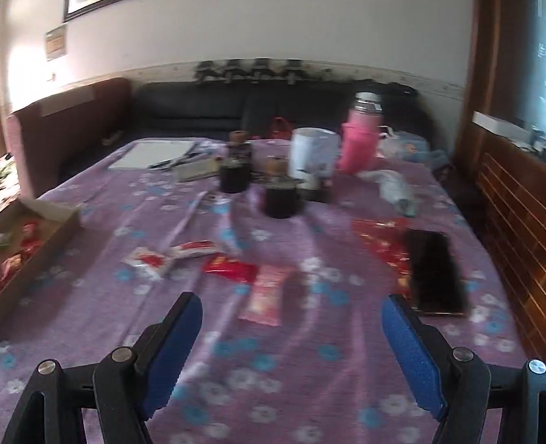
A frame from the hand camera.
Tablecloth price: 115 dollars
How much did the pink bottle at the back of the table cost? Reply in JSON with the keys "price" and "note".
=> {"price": null, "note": "The photo doesn't show what the bottle cost."}
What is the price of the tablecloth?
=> The tablecloth costs 115 dollars.
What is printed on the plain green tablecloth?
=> It's purple, with a flower pattern.
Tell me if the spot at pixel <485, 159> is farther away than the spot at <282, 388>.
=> Yes.
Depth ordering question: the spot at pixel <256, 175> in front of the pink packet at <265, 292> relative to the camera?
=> No.
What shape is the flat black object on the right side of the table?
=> Rectangular
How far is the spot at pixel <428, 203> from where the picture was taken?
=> 19.6 in.
